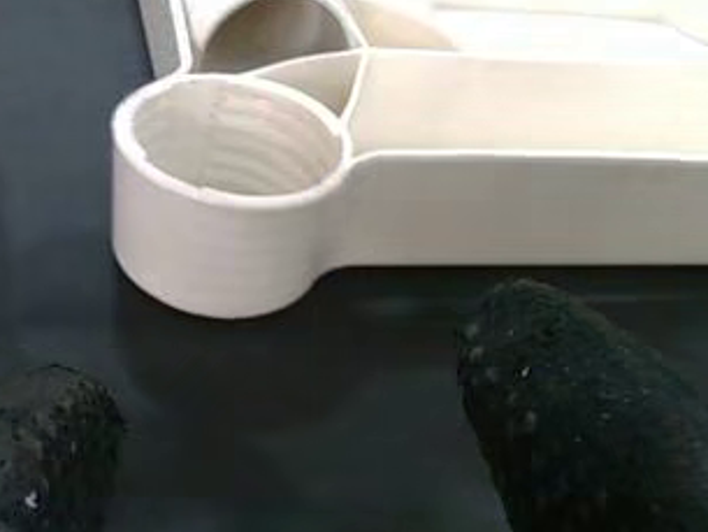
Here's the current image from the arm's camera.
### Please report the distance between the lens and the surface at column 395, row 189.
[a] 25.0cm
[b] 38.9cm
[a] 25.0cm

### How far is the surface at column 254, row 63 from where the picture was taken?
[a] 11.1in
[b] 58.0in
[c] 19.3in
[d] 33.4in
[a] 11.1in

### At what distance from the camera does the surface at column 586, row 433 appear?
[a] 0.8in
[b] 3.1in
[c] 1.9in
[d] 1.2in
[b] 3.1in

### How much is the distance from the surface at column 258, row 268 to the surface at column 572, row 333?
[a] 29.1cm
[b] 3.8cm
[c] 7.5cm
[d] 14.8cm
[d] 14.8cm

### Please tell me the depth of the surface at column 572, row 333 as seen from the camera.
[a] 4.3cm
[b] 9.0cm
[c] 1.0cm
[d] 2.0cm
[b] 9.0cm

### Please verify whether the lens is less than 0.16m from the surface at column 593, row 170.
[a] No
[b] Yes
[a] No

